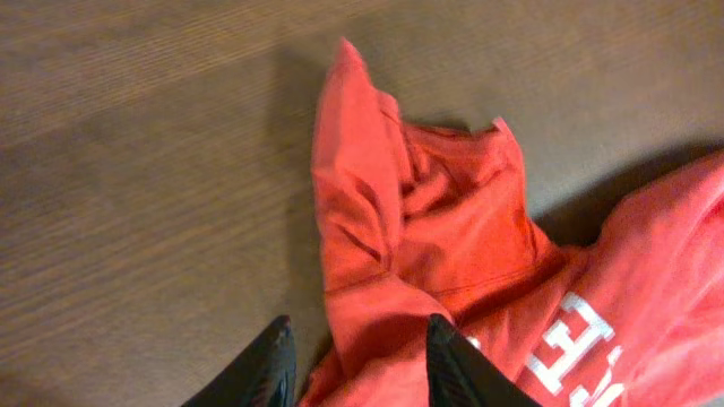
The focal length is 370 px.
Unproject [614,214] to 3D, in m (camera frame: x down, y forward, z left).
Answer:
(0.007, 0.253, -0.175)

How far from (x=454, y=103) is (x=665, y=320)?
0.205 m

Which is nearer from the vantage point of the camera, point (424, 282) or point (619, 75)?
point (424, 282)

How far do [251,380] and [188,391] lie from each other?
0.612 feet

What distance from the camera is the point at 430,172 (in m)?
0.225

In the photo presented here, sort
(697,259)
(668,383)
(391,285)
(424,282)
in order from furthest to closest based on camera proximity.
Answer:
(668,383)
(697,259)
(424,282)
(391,285)

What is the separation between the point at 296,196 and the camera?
0.749ft

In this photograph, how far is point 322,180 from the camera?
8.02 inches

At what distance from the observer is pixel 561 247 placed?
25.7cm

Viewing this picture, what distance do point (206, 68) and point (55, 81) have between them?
81 millimetres

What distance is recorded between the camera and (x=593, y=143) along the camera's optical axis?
274mm

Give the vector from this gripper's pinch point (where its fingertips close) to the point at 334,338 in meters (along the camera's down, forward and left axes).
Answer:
(0.043, 0.114, 0.015)

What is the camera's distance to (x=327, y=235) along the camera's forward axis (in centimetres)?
20.7

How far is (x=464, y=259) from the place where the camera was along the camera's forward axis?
0.728ft

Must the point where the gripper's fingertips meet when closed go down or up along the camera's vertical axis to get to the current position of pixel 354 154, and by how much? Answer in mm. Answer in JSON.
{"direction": "up", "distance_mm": 60}

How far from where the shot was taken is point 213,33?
0.222 m

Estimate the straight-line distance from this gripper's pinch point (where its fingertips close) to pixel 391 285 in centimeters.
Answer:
10.1

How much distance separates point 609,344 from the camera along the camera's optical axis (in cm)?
21.0

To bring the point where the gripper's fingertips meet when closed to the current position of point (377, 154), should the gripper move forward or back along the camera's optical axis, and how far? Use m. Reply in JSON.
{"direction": "forward", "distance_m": 0.107}

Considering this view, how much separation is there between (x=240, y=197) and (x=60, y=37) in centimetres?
13.3

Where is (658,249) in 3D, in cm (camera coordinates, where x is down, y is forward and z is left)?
(2.8, 22.6, -18.4)

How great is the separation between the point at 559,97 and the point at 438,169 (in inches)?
4.87

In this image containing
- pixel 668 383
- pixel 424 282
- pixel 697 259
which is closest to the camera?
pixel 424 282

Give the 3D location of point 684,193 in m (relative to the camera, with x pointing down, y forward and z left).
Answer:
(-0.007, 0.248, -0.220)

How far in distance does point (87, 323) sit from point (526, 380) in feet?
0.810

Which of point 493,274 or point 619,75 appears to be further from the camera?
point 619,75

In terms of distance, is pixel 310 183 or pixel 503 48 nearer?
pixel 310 183
